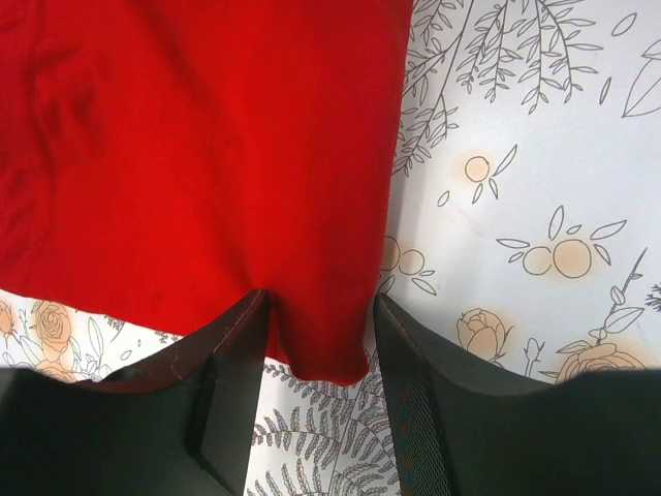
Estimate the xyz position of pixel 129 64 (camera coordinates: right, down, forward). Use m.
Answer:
(-0.080, -0.077, 0.166)

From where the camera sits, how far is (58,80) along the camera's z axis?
17.6 centimetres

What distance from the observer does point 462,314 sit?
14.3cm

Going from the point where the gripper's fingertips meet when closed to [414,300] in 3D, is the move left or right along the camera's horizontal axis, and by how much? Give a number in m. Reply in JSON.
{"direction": "right", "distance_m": 0.035}

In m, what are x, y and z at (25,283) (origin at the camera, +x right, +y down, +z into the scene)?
(-0.150, 0.016, 0.202)

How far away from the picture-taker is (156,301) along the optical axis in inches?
7.11

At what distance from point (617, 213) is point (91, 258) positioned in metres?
0.209

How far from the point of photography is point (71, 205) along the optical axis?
0.186m

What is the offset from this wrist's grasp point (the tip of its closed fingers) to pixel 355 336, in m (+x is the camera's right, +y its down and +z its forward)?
(0.014, 0.013, 0.001)

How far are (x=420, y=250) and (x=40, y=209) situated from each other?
0.176 m

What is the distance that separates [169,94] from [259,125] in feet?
0.145

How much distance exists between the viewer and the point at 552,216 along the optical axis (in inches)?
5.14

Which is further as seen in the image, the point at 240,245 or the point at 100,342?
the point at 100,342

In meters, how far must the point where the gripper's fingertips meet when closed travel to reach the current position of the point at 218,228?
0.051

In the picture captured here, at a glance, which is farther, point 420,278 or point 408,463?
point 420,278

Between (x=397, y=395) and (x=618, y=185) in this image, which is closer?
(x=397, y=395)

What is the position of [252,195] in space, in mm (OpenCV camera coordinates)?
(-27, -21, 155)

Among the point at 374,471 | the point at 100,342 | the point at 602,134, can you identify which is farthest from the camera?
the point at 100,342

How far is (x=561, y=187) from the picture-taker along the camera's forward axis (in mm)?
129

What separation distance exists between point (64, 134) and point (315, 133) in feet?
0.394

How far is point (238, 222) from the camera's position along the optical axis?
16.0 centimetres

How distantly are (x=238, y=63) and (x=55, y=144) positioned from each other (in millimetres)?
97

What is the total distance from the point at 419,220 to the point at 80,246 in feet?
0.506

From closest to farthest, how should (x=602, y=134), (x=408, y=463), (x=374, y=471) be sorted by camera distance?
(x=408, y=463)
(x=602, y=134)
(x=374, y=471)

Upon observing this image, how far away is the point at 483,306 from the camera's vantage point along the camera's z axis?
0.140m

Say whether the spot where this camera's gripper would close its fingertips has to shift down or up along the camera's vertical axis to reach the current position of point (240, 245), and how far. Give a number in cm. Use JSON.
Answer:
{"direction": "up", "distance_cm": 2.0}

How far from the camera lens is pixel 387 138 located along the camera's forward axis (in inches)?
5.40
